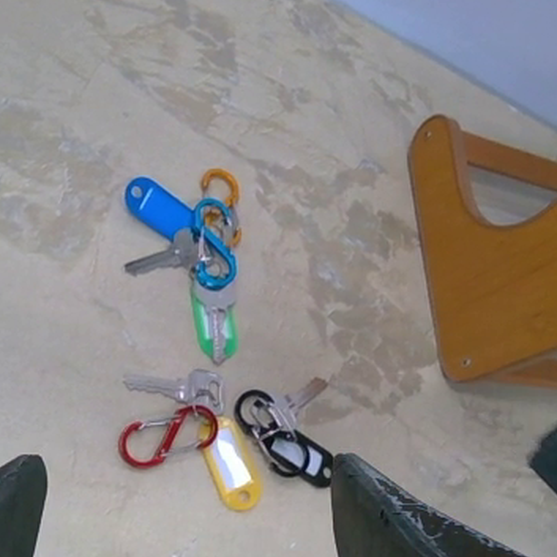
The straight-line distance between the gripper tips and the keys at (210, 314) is 19.1 centimetres.
